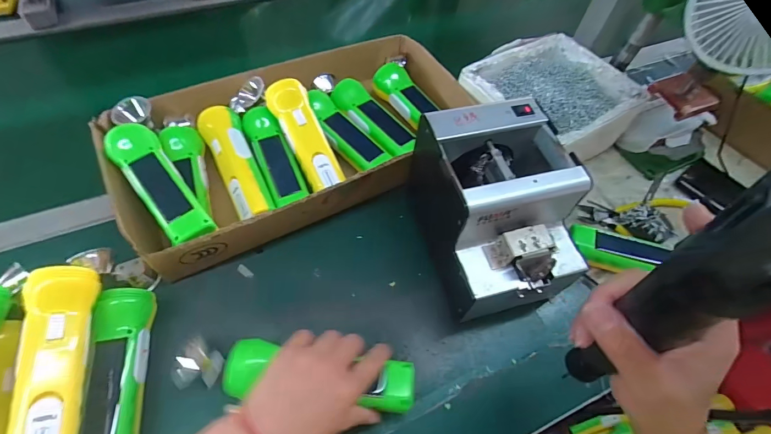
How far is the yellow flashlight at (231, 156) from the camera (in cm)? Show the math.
Endpoints: (212, 106), (256, 215)
Physical span ≈ 14.3 cm
Span in pixels = √((256 − 212)² + (215 − 106)²) = 118 px
Focal length ≈ 370 px
Depth = focal length × physical span ÷ span in pixels = 370 × 14.3 ÷ 118 = 44.8 cm
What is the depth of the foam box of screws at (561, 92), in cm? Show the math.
Endpoints: (491, 52), (626, 129)
Physical span ≈ 21.5 cm
Span in pixels = √((626 − 491)² + (129 − 52)²) = 155 px
Depth = focal length × physical span ÷ span in pixels = 370 × 21.5 ÷ 155 = 51.3 cm
